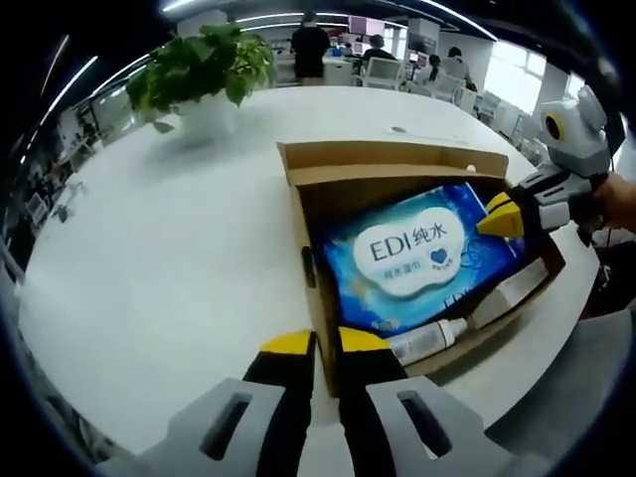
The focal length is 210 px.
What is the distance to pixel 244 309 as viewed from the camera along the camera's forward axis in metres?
0.189

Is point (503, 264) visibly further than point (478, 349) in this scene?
No

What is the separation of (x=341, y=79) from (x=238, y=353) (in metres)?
3.139

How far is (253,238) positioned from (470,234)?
23.7 centimetres

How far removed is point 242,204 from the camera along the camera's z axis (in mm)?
283

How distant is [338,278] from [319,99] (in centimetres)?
69.3

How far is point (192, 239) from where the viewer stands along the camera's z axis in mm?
240

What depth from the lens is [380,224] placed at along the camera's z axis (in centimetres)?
19.2

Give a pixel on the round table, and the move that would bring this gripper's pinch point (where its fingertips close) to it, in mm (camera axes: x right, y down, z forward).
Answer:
(169, 258), offset (-203, -22, 95)

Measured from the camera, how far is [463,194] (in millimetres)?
180

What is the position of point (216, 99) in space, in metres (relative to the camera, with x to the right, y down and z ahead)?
(-0.238, -0.296, 0.337)

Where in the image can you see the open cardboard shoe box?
(397, 164)

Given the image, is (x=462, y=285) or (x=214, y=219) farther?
(x=214, y=219)

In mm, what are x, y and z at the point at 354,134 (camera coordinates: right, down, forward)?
(64, -233, 436)

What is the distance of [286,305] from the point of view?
7.68 inches

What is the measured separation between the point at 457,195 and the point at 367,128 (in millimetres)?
363

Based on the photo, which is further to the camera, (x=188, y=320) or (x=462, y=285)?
(x=188, y=320)

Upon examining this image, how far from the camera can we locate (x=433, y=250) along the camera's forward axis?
164 millimetres

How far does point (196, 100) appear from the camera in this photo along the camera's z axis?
0.999 feet
